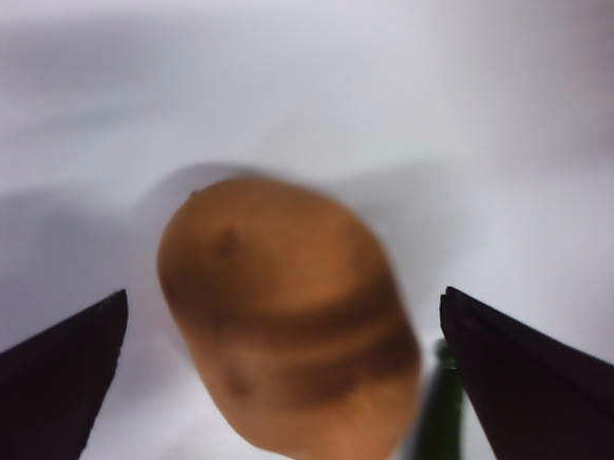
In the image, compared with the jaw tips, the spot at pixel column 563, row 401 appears lower.
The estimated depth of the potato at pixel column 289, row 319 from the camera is 4.8 inches.
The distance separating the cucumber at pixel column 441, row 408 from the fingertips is 1.9 inches.
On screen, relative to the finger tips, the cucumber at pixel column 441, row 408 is lower.
